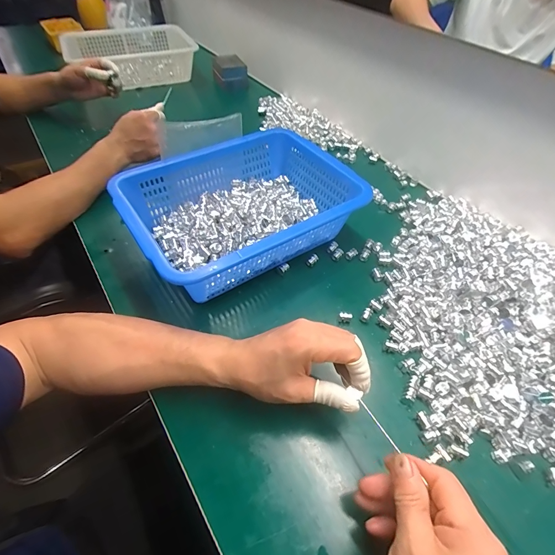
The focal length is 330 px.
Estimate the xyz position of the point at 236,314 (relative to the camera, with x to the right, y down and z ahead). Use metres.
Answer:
(-0.057, 0.051, 0.461)

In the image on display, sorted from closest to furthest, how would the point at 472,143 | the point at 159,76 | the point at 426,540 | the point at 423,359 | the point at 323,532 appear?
1. the point at 426,540
2. the point at 323,532
3. the point at 423,359
4. the point at 472,143
5. the point at 159,76

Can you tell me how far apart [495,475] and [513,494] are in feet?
0.061

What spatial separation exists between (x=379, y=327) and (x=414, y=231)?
19.9 cm

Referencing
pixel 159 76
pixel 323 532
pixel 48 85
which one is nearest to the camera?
pixel 323 532

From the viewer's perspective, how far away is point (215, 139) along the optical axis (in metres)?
0.509

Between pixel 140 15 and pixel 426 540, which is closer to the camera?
pixel 426 540

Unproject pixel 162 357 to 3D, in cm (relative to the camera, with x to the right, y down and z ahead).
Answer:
(-11.0, 7.6, 31.7)

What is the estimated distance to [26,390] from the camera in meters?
0.321

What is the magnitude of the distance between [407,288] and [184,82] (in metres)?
0.809

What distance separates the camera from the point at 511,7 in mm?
939

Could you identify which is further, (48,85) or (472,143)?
(48,85)

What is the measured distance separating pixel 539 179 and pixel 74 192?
70.1 centimetres

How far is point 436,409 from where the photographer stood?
0.350m

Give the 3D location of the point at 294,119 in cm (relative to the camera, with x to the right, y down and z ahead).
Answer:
(4.0, -36.3, 76.6)

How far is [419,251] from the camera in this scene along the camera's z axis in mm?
498

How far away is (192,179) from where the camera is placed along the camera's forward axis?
1.688 ft

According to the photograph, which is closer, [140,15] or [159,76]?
[159,76]

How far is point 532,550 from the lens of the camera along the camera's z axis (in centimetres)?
28.4

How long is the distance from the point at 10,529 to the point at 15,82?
78.4 cm

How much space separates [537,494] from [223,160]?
0.547 metres

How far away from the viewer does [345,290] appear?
1.516 feet

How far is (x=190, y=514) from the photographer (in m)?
0.552
